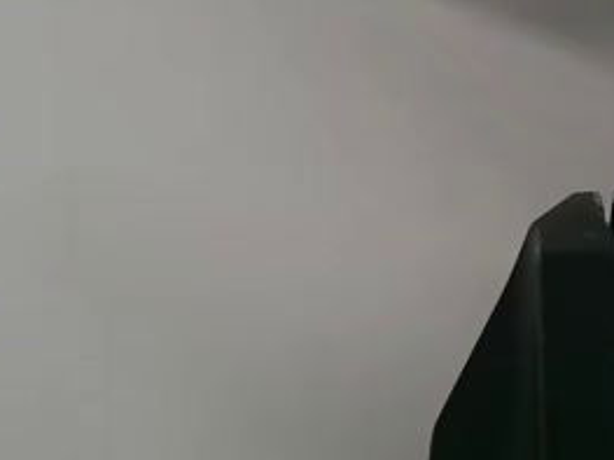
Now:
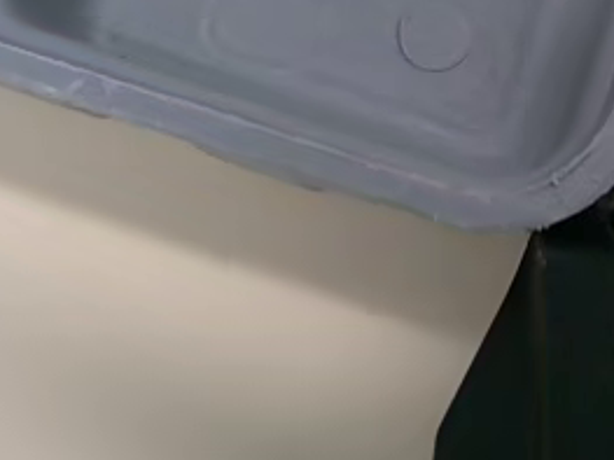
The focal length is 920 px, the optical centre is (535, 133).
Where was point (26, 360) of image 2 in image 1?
[317, 61]
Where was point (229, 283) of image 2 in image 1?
[464, 24]
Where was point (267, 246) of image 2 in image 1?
[493, 2]
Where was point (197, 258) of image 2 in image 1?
[442, 4]
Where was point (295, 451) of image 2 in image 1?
[502, 141]
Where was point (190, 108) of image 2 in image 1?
out of view
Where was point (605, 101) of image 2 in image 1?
out of view
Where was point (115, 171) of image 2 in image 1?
out of view
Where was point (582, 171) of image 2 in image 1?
out of view
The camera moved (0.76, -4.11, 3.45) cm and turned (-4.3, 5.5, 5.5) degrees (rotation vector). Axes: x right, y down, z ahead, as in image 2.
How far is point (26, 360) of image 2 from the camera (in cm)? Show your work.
Match in image 1: (317, 61)
Lens distortion: too large to triangulate
Estimated depth ≈ 9.7 cm
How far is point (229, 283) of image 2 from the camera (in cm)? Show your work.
Match in image 1: (464, 24)
Lens distortion: small
With the camera's turn undone = (464, 24) rotated by (4.3, -5.5, -5.5) degrees = (359, -37)
Shift in y = -37 - 283 = -320 px
Pixels from centre = -37 - 133 = -170 px
Depth = (focal length * move down - pixels from centre * move ahead) / shift = (920 * (-4.11) - (-170) * 3.45) / (-320) = (-3781.2 - (-586.5)) / (-320) = -3194.7 / (-320) = 10.0 cm
